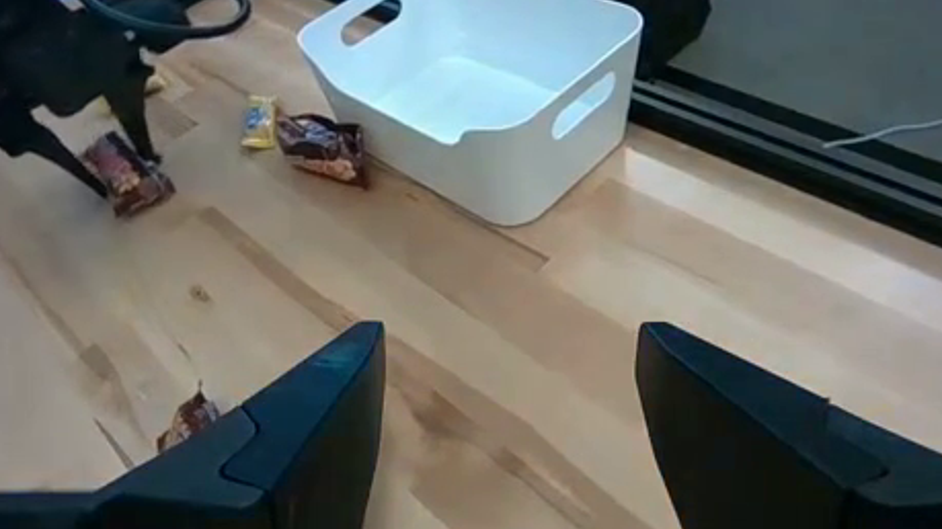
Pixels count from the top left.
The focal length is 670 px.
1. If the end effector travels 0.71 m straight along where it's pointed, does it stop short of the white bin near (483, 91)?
no
